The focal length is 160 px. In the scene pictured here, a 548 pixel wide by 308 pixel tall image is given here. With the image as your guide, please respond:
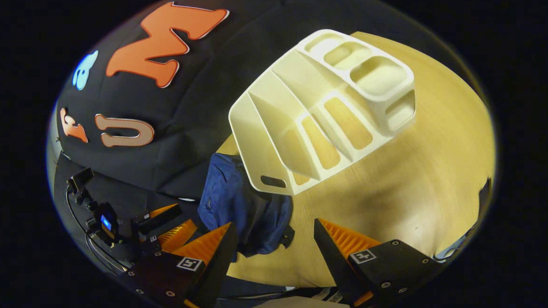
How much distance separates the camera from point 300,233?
33.7 cm

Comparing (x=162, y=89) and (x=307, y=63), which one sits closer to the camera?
(x=307, y=63)

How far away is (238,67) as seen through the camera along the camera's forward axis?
414mm

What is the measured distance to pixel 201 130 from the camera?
59.0 cm

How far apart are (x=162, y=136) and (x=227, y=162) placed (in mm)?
385

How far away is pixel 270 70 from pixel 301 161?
24.6 cm

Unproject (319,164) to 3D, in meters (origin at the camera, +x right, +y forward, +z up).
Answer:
(0.112, 0.362, -0.028)

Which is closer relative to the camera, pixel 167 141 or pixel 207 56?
pixel 207 56

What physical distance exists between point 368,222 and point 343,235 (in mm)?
198

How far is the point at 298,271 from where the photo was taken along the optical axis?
27.5cm

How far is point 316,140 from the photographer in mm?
384

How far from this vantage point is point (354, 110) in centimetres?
31.7

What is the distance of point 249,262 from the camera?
0.412 m

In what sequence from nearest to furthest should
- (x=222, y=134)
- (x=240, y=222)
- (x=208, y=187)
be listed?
(x=240, y=222)
(x=208, y=187)
(x=222, y=134)

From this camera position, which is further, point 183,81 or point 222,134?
point 222,134

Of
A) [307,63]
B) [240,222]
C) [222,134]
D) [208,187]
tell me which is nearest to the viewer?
[307,63]

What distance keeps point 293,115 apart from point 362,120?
19.5 centimetres

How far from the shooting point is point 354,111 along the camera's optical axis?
0.316m

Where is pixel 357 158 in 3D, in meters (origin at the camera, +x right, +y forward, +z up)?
(0.183, 0.295, -0.010)

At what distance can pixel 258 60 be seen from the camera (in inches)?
16.21

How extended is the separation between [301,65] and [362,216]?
376mm

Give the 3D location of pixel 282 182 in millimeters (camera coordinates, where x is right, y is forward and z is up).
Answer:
(21, 371, -79)

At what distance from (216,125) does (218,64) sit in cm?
30.2
